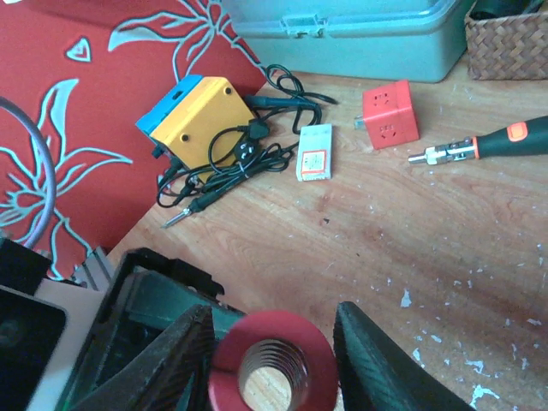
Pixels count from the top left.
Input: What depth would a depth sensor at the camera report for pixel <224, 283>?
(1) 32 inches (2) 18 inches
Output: 2
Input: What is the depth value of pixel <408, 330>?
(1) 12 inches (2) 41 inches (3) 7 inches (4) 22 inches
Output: 1
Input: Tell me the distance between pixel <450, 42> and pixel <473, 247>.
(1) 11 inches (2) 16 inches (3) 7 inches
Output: 1
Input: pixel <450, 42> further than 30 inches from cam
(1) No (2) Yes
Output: 1
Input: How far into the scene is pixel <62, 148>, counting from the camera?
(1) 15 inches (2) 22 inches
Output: 2
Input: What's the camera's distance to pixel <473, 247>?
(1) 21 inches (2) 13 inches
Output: 2
